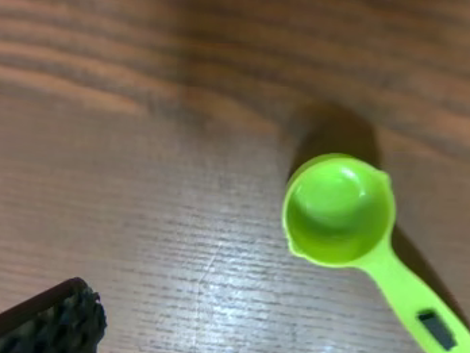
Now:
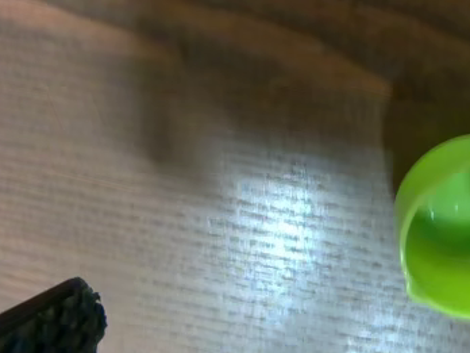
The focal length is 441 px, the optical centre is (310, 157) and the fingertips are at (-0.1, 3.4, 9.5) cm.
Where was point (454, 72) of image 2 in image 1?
[316, 117]
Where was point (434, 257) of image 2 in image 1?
[310, 234]
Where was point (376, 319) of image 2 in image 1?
[279, 287]
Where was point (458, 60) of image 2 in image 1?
[318, 110]
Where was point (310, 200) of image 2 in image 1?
[231, 204]
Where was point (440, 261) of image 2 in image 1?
[314, 236]
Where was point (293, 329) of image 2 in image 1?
[222, 299]
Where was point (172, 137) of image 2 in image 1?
[139, 162]
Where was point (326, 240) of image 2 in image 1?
[243, 231]
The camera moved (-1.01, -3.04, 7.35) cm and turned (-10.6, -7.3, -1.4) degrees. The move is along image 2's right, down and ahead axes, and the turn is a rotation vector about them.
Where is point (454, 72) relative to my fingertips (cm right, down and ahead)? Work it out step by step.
Same point in image 1: (316, 117)
Lens distortion: small
Corrected for the turn = (316, 117) rotated by (10.6, 7.3, 1.4) degrees = (376, 32)
Parallax in x = 376 - 454 = -78 px
Pixels from centre = 376 - 310 = 66 px
Depth = (focal length * move right - pixels from centre * move ahead) / parallax = (441 * (-1.01) - 66 * 7.35) / (-78) = (-445.41 - 485.1) / (-78) = -930.51 / (-78) = 11.9 cm
Right of the camera = (x - centre x) * depth / focal length = (454 - 310) * 11.9 / 441 = 3.9 cm
Down from the camera = (y - centre y) * depth / focal length = (72 - 157) * 11.9 / 441 = -2.3 cm
From the fingertips = (right, down, depth) - fingertips = (3.9, -2.3, 11.9) - (-0.1, 3.4, 9.5) = (4.0, -5.7, 2.4) cm
Would the fingertips close on that exact spot? no
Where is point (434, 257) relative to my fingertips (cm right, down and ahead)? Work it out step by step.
Same point in image 1: (310, 234)
Lens distortion: small
Corrected for the turn = (310, 234) rotated by (10.6, 7.3, 1.4) degrees = (365, 152)
Parallax in y = 152 - 257 = -105 px
Pixels from centre = 152 - 157 = -5 px
Depth = (focal length * move down - pixels from centre * move ahead) / parallax = (441 * (-3.04) - (-5) * 7.35) / (-105) = (-1340.64 - (-36.75)) / (-105) = -1303.89 / (-105) = 12.4 cm
Right of the camera = (x - centre x) * depth / focal length = (434 - 310) * 12.4 / 441 = 3.5 cm
Down from the camera = (y - centre y) * depth / focal length = (257 - 157) * 12.4 / 441 = 2.8 cm
From the fingertips = (right, down, depth) - fingertips = (3.5, 2.8, 12.4) - (-0.1, 3.4, 9.5) = (3.6, -0.6, 2.9) cm
Would the fingertips close on that exact spot? no
